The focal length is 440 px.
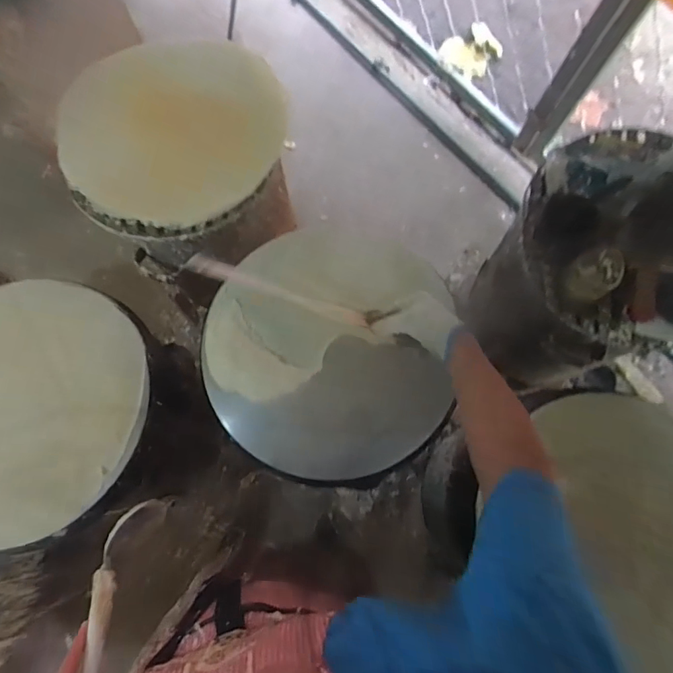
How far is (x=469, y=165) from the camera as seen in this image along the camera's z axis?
1650 mm

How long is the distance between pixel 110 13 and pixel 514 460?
176.8 cm

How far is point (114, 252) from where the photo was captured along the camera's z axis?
1.499m

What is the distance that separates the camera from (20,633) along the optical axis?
0.801 meters

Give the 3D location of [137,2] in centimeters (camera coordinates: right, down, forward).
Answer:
(-97.6, -163.9, 214.0)

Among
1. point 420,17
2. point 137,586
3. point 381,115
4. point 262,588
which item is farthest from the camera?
point 420,17

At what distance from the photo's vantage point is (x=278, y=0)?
199.1 centimetres

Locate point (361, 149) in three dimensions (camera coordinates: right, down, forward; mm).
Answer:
(109, -823, 1920)

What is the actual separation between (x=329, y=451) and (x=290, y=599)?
19.1 centimetres

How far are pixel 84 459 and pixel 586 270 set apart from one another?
936 mm

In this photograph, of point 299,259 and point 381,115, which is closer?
point 299,259

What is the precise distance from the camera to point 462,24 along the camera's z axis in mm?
2096

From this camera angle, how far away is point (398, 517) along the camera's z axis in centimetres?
137.6

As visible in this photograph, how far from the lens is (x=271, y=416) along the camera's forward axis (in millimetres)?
633

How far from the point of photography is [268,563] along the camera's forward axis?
733 millimetres

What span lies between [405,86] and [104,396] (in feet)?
5.964

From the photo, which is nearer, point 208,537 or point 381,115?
point 208,537

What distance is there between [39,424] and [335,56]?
194.0cm

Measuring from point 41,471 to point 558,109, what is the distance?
1907mm

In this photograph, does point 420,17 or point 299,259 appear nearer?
point 299,259

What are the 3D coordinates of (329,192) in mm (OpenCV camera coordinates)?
(-27, -558, 1691)

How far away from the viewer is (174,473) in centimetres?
91.1

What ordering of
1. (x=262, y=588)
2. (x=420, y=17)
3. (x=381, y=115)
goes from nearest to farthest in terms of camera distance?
(x=262, y=588), (x=381, y=115), (x=420, y=17)
